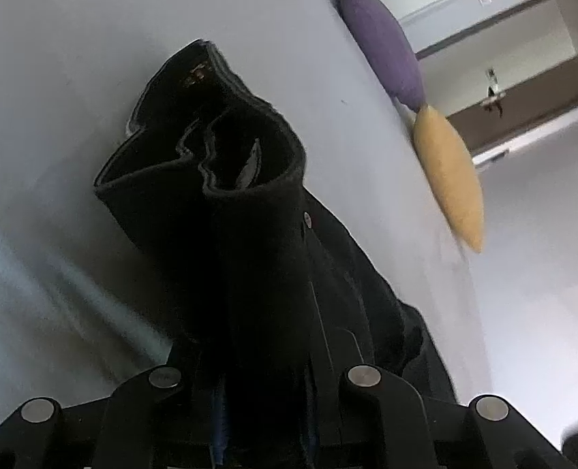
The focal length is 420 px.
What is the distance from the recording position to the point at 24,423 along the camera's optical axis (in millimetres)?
62

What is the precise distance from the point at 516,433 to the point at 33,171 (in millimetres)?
164

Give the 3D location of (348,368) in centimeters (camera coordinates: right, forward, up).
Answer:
(1.3, 8.8, -2.9)

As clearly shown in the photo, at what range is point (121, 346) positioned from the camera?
14.6cm

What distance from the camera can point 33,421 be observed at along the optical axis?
6.3 centimetres

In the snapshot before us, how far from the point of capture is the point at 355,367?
87 millimetres

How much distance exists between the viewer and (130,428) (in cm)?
6.6

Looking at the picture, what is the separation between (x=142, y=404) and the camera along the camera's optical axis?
0.072 meters

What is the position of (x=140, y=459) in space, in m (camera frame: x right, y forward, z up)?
(-0.024, 0.059, -0.037)

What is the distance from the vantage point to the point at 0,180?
121mm

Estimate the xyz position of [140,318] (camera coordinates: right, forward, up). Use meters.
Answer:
(-0.059, 0.160, -0.034)

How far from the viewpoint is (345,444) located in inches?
2.83

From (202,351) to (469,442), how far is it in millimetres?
62

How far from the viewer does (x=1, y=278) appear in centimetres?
11.2
